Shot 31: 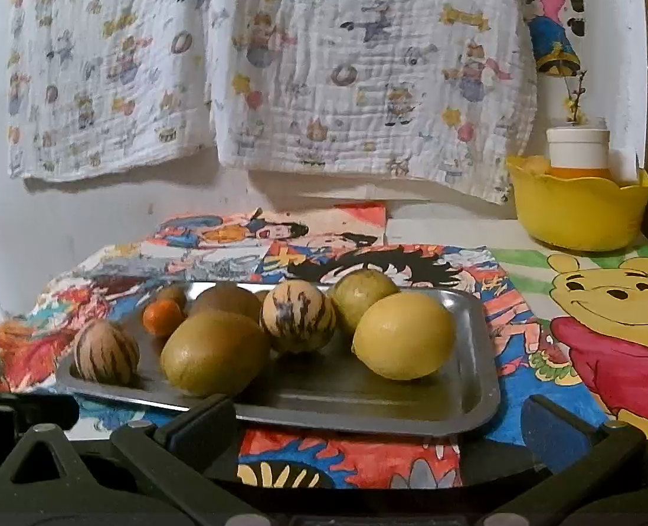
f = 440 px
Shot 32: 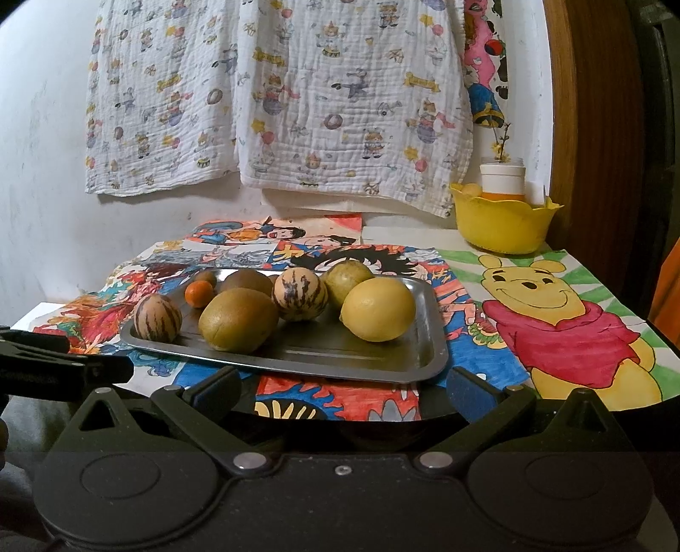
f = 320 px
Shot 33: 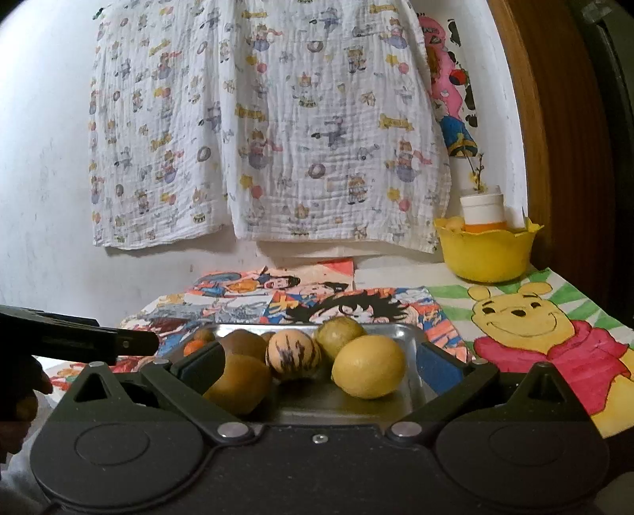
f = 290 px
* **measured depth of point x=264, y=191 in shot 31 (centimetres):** 68
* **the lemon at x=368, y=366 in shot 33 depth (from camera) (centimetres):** 23
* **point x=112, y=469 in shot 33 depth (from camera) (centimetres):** 4
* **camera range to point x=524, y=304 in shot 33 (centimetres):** 37
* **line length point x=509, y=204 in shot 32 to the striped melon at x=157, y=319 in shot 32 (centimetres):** 47
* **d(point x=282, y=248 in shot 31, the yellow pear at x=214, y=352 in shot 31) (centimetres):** 31
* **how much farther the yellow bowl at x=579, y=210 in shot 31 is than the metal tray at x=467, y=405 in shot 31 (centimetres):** 21
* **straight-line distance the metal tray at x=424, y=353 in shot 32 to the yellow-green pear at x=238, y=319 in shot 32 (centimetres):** 15
